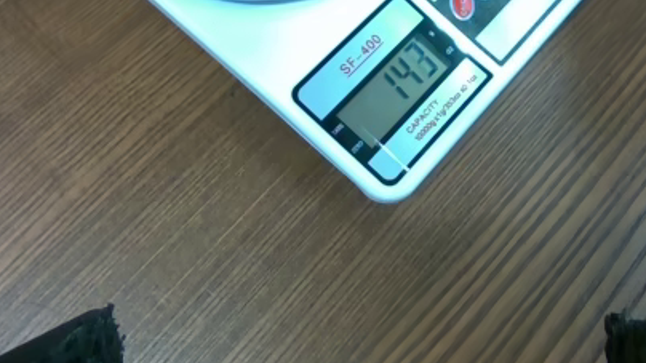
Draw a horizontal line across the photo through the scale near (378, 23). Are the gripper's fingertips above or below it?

Below.

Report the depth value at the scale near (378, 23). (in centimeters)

Approximately 22 cm.

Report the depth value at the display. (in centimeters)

Approximately 22 cm.

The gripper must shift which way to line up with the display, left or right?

Right.

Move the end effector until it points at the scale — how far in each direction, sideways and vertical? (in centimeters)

0 cm to the right and 3 cm up.

